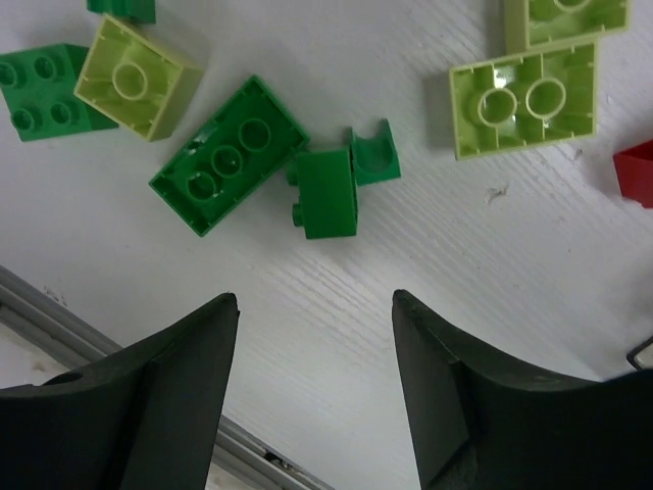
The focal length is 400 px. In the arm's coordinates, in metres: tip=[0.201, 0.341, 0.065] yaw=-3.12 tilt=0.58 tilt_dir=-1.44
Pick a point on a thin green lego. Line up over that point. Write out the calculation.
Thin green lego: at (37, 77)
Where the gripper would land: (323, 264)
Error right in the picture ≈ -0.100 m
Error up in the picture ≈ 0.081 m
Picture right, in the arm's axes = (cos(yaw), sin(yaw)) = (cos(-3.12), sin(-3.12)) = (-1.000, -0.022)
Picture up, in the arm's axes = (-sin(yaw), cos(yaw)) = (0.022, -1.000)
Move = error right × picture right + error up × picture up = -0.100 × (-1.000, -0.022) + 0.081 × (0.022, -1.000) = (0.102, -0.079) m
Target = tip + move = (0.201, 0.341) + (0.102, -0.079) = (0.303, 0.262) m
Length of the move = √(0.102² + (-0.079)²) = 0.129 m
Lined up to begin with (within 0.02 m)? 0.129 ≥ 0.02, so no
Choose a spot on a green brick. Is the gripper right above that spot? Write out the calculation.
Green brick: at (252, 135)
Where the gripper would land: (323, 264)
Error right in the picture ≈ -0.027 m
Error up in the picture ≈ 0.059 m
Picture right, in the arm's axes = (cos(yaw), sin(yaw)) = (cos(-3.12), sin(-3.12)) = (-1.000, -0.022)
Picture up, in the arm's axes = (-sin(yaw), cos(yaw)) = (0.022, -1.000)
Move = error right × picture right + error up × picture up = -0.027 × (-1.000, -0.022) + 0.059 × (0.022, -1.000) = (0.028, -0.058) m
Target = tip + move = (0.201, 0.341) + (0.028, -0.058) = (0.229, 0.283) m
Length of the move = √(0.028² + (-0.058)²) = 0.064 m
Lined up (within 0.02 m)? 0.064 ≥ 0.02, so no
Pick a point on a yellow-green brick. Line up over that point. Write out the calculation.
Yellow-green brick: at (141, 84)
Where the gripper would land: (323, 264)
Error right in the picture ≈ -0.064 m
Error up in the picture ≈ 0.078 m
Picture right, in the arm's axes = (cos(yaw), sin(yaw)) = (cos(-3.12), sin(-3.12)) = (-1.000, -0.022)
Picture up, in the arm's axes = (-sin(yaw), cos(yaw)) = (0.022, -1.000)
Move = error right × picture right + error up × picture up = -0.064 × (-1.000, -0.022) + 0.078 × (0.022, -1.000) = (0.066, -0.077) m
Target = tip + move = (0.201, 0.341) + (0.066, -0.077) = (0.267, 0.264) m
Length of the move = √(0.066² + (-0.077)²) = 0.101 m
Lined up to begin with (within 0.02 m)? 0.101 ≥ 0.02, so no
